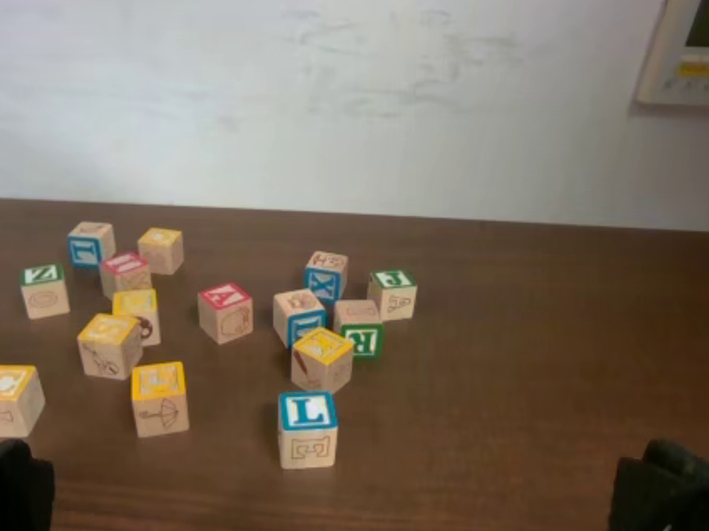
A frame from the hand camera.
### What's the camera's distance to point x=237, y=391 (inches)?
14.1 inches

### Find the distance between point x=20, y=121 and the camera. I need it in inches.
22.2 inches

### Would point x=424, y=171 be more than 30 inches from the camera in this shot? (Y/N)
N

### What's the depth of point x=460, y=119 in this frame (inches)?
23.6 inches

### Depth to point x=446, y=233, please. I need it in inches.
24.3 inches

### What's the straight distance from point x=237, y=391 over to point x=637, y=287 (inches)?
15.6 inches

### For this image, determine the depth of point x=637, y=287. I need it in inches.
21.3 inches

### Kindly provide the distance between point x=114, y=190 and point x=424, y=171. I need it in inches.
14.1 inches

